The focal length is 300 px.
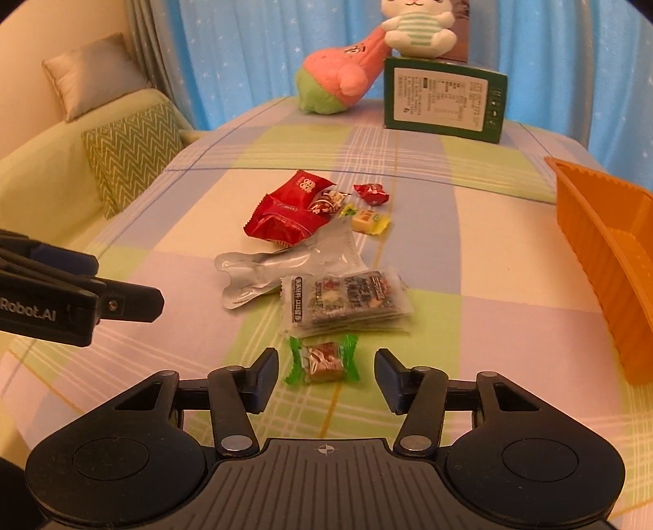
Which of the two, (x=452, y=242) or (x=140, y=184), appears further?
(x=140, y=184)

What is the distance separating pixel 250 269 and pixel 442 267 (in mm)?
150

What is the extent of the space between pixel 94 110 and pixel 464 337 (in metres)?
1.413

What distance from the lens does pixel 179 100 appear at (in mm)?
1119

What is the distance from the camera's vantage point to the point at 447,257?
24.2 cm

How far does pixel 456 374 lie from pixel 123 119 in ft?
4.251

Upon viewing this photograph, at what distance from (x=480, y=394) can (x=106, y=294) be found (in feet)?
0.505

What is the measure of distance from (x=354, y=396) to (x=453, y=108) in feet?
1.489

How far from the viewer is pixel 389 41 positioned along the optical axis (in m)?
0.357

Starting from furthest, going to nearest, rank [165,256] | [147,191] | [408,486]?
[147,191], [165,256], [408,486]

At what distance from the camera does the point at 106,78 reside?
0.822 meters

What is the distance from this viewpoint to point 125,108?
0.890 m

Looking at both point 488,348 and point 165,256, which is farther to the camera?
point 165,256

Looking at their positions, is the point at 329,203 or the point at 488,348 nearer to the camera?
the point at 488,348

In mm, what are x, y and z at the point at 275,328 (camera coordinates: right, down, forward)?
(-34, 32, 206)

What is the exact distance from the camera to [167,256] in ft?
0.886

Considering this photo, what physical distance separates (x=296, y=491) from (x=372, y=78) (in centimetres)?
62.1

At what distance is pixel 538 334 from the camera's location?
0.182 m

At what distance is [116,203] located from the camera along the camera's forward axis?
0.937 metres

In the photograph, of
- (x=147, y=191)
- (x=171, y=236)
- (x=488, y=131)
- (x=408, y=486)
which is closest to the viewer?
(x=408, y=486)

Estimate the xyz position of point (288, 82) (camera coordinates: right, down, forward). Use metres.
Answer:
(-0.124, -0.678, 0.875)

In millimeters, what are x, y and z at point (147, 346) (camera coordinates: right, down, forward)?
(-134, 48, 199)

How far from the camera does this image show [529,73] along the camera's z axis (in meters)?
0.515
